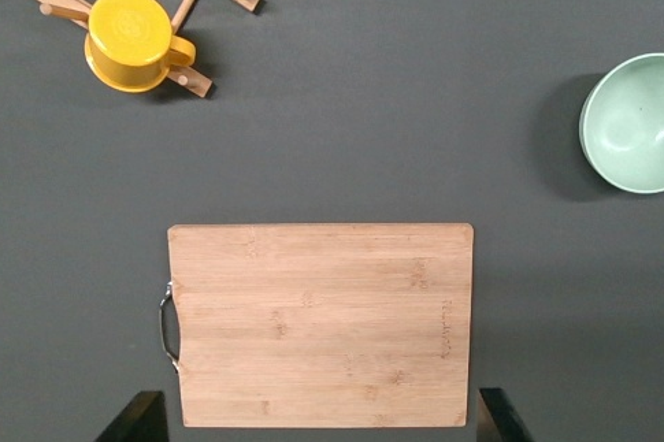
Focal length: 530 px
Which one would be too big for the other's tight-fitting case, the yellow cup or the wooden cutting board near (322,322)?
Answer: The wooden cutting board.
If you moved each item into the custom-cut foam slot meant for the other, which would refuse to go in, the yellow cup or the wooden cutting board near (322,322)?
Answer: The wooden cutting board.
